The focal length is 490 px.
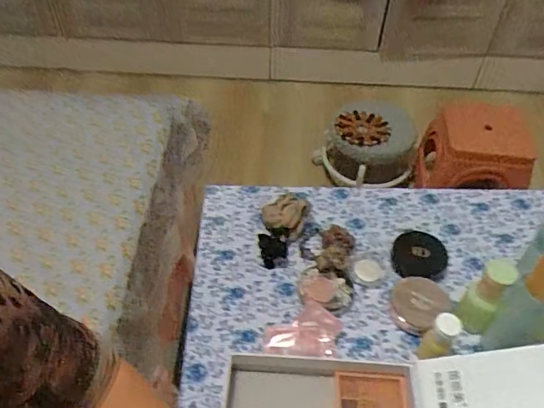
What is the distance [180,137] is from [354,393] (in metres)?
0.645

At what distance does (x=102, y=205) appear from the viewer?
0.772 meters

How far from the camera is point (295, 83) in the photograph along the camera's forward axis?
1823 millimetres

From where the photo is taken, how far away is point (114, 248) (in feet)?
2.381

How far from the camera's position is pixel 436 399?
0.477 meters

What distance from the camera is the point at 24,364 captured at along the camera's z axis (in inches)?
11.30

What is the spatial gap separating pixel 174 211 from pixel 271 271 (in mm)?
335

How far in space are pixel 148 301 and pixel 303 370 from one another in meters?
0.349

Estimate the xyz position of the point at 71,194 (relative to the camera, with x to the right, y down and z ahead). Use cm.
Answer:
(-31.9, -1.6, 77.7)

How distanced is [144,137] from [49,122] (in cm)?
17.7

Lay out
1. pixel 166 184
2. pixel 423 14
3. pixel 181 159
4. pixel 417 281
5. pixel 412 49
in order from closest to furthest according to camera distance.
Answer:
pixel 417 281 → pixel 166 184 → pixel 181 159 → pixel 423 14 → pixel 412 49

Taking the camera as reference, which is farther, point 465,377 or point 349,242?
point 349,242

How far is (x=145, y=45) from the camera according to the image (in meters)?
1.890

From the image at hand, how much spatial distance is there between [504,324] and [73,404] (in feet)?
1.495

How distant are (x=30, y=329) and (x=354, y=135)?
1.164 m

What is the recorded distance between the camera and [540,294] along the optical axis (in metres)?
0.457

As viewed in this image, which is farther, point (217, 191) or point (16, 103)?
point (16, 103)

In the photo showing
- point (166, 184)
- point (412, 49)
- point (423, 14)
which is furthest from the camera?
point (412, 49)

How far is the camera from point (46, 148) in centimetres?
84.2

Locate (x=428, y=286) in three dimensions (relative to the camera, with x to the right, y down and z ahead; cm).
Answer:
(19.2, 10.1, 59.9)

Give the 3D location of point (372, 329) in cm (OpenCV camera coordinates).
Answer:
(11.9, 14.9, 57.8)

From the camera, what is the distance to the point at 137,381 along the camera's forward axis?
37.0 cm

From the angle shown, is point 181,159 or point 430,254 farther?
point 181,159
